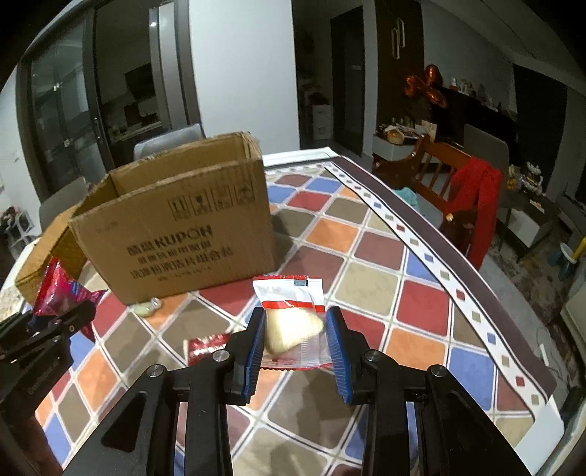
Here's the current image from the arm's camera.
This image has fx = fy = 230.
Find the distance between pixel (215, 264) and the camera. Give it in cm. Number only.
24.7

Find the distance between pixel (187, 142) and the camera. Give it in cm. Number only.
86.5

Find the distance between pixel (410, 126) and the camera. Give it in cm. Number only.
203.7

Find the distance between pixel (347, 135) and the camera. Give it in cm. Number only.
285.5

Find the distance between pixel (399, 295) and the camera. Give it in cm. Number only.
24.8

Find the distance between pixel (167, 107) and the camera. Give it in cm. Number only.
112.8

